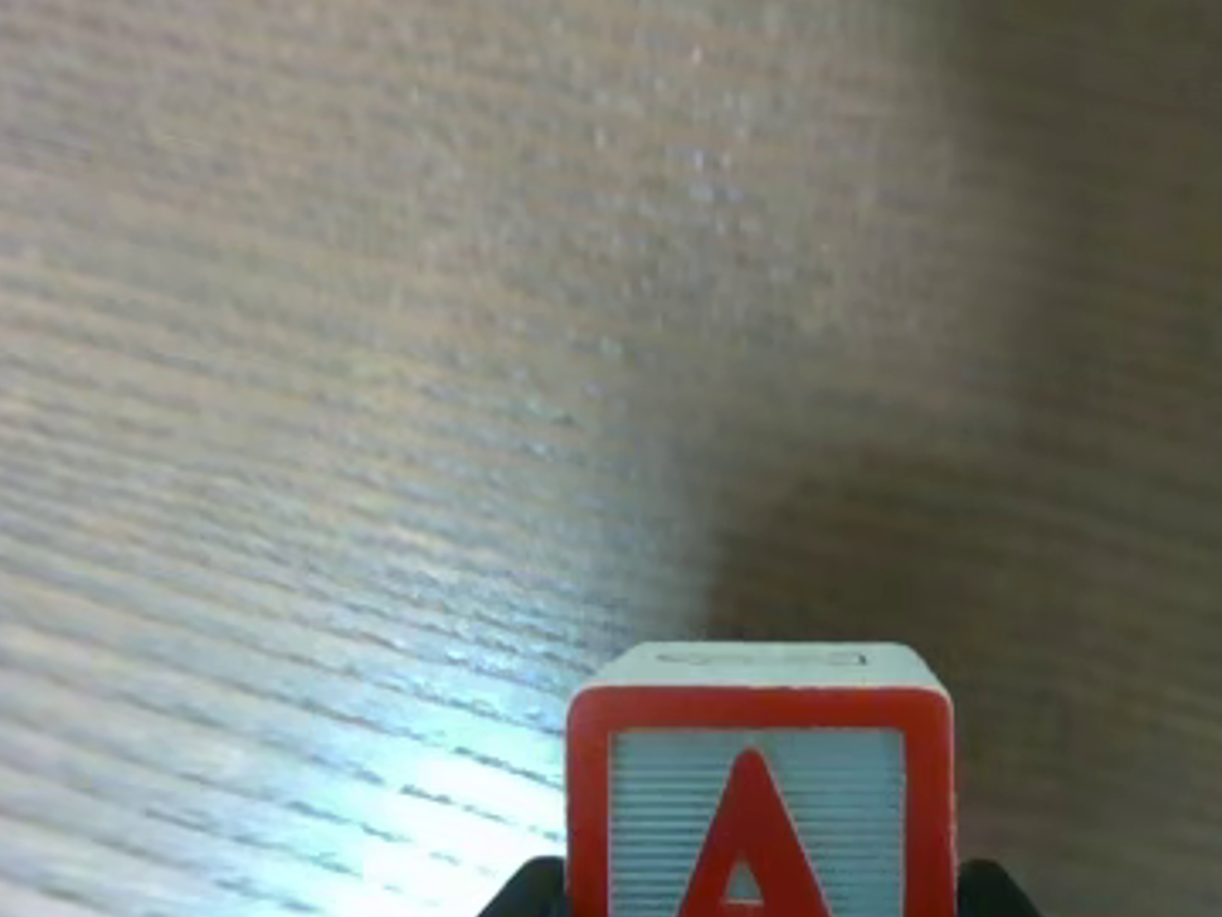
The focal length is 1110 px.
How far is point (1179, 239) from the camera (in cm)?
13.3
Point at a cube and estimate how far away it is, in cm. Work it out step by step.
Pixel: (762, 752)
Endpoints: (568, 857), (952, 857)
Span in the image = 952 - 568 = 384 px
Actual span ≈ 2.9 cm
Distance = focal length * actual span / span in the image = 1110 * 2.9 / 384 = 8.4 cm
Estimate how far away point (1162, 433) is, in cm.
13.3
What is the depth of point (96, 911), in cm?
13.6
